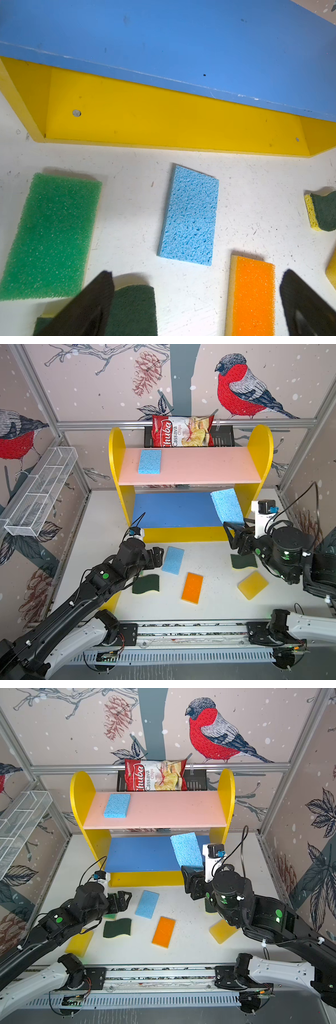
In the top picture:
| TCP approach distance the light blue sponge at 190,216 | 157mm |
